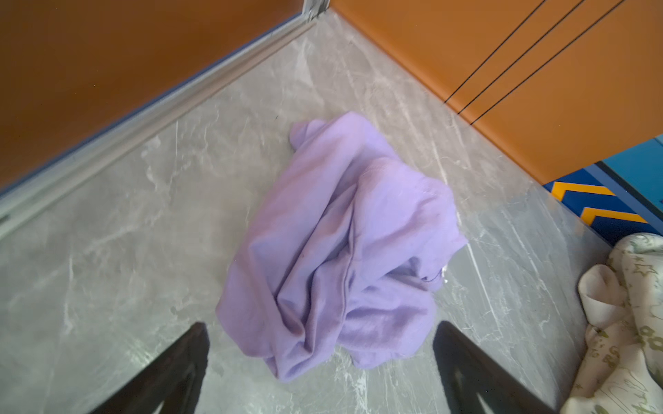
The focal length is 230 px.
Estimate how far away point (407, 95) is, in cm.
44.3
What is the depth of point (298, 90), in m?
0.361
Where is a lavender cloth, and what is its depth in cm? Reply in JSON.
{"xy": [353, 237], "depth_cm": 20.4}
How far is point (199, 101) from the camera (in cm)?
30.2
